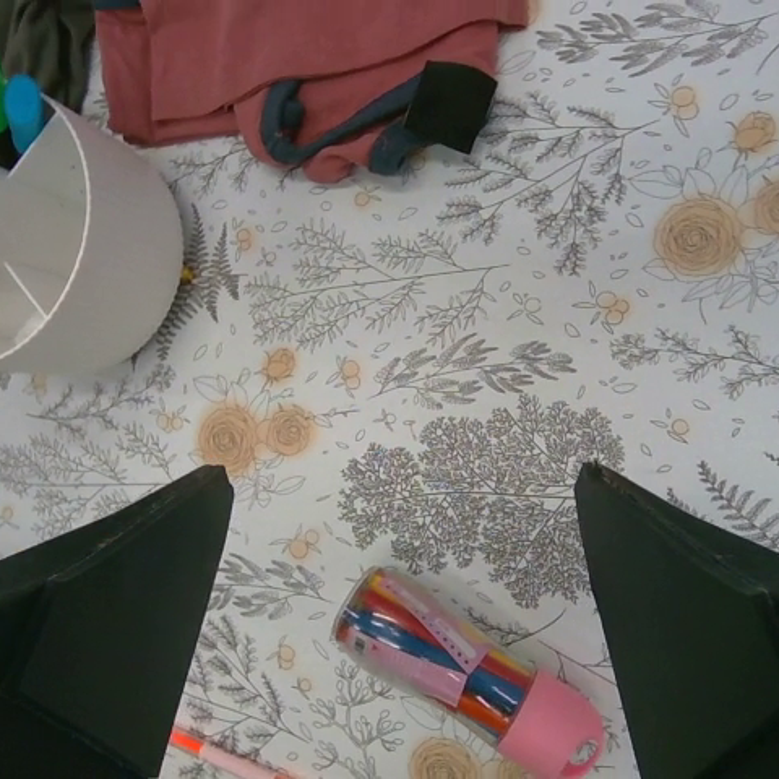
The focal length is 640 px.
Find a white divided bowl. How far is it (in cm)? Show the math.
Position in the image: (41, 266)
Opposite edges: (28, 370), (38, 138)
Apparent span = sqrt((38 - 28)^2 + (370 - 138)^2) = 232 px
True span ≈ 11.7 cm
Depth = focal length * true span / apparent span = 640 * 11.7 / 232 = 32.3 cm
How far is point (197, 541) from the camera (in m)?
0.127
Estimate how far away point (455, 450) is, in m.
0.339
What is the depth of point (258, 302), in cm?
38.0
